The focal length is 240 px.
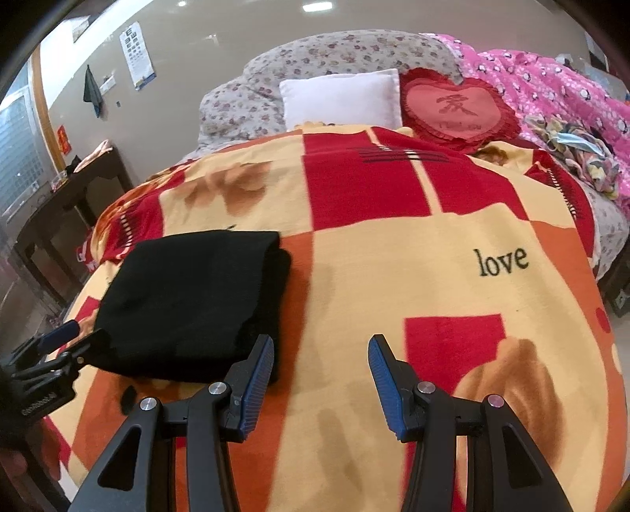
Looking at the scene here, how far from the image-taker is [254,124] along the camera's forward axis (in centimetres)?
73.7

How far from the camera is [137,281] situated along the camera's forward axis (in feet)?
0.632

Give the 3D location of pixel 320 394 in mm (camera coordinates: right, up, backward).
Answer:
(3, -78, -153)

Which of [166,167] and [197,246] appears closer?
[197,246]

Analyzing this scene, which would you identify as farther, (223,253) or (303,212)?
(303,212)

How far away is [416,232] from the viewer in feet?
0.687

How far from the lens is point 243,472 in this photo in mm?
118

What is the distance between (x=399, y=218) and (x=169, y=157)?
1.537 metres

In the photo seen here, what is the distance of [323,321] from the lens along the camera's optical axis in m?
0.192

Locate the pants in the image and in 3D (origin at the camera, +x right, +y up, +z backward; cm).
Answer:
[189, 292], at (-10.4, -1.0, -18.0)

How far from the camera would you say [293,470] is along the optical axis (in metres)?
0.118

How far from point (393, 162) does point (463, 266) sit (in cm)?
14.1

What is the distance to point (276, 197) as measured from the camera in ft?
0.887

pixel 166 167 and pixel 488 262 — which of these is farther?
pixel 166 167

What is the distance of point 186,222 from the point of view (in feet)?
1.012

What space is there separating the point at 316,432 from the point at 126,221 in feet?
1.593

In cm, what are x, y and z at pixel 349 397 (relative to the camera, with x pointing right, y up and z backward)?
(2.2, -7.8, -14.8)

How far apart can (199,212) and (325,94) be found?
605 mm
